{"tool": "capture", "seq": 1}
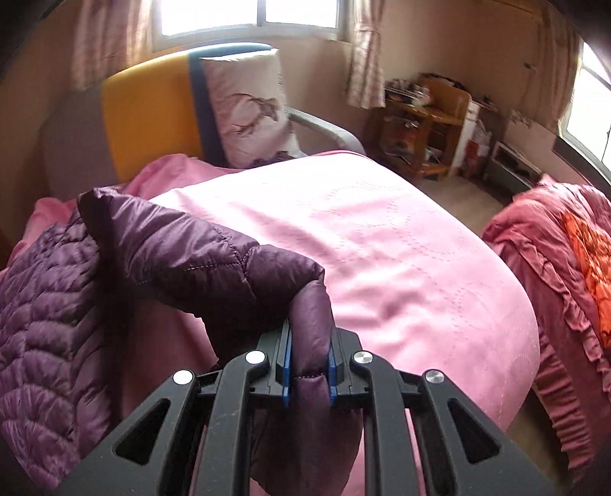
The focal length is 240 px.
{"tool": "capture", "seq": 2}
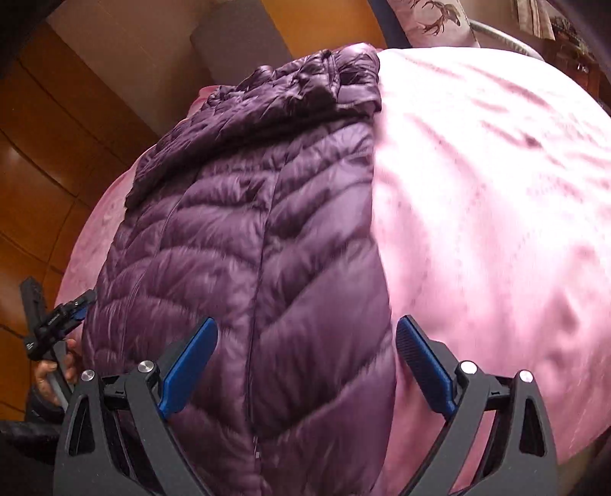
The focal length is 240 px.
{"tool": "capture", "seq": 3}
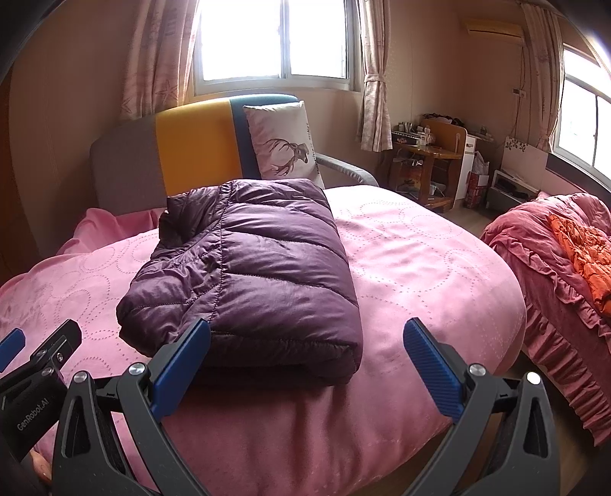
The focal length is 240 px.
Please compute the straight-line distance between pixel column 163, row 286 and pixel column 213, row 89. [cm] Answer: Looks like 142.4 cm.
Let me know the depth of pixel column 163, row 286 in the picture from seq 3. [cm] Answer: Estimated at 17.7 cm.
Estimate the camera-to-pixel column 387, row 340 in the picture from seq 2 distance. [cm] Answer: Looks like 11.3 cm.
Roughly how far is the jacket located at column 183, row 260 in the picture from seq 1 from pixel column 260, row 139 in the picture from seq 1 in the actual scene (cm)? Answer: Approximately 83.9 cm.
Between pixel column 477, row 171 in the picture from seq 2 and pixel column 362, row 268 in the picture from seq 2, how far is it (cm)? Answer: 14.2 cm or so.
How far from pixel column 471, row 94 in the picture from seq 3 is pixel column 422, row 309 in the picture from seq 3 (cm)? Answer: Just about 284.3 cm.
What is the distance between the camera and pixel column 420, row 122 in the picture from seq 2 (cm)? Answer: Around 20.1 cm.
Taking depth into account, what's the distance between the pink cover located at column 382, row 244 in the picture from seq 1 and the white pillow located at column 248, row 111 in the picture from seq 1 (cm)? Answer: 76.2 cm or so.
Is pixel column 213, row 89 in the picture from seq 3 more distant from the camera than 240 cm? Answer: No.
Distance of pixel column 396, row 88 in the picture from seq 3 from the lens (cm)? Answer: 146.9 cm from the camera.
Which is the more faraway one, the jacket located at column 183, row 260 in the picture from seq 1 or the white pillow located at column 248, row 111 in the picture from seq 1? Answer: Probably the white pillow.
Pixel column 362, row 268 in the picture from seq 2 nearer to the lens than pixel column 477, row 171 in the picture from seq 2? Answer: Yes.
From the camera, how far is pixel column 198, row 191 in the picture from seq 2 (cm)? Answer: 22.4 cm from the camera.
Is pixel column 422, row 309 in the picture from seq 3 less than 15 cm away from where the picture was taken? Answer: No.
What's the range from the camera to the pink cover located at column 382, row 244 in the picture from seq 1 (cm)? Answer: Approximately 28.6 cm.
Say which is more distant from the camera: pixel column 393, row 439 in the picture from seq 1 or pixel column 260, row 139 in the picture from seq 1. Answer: That would be pixel column 260, row 139 in the picture from seq 1.
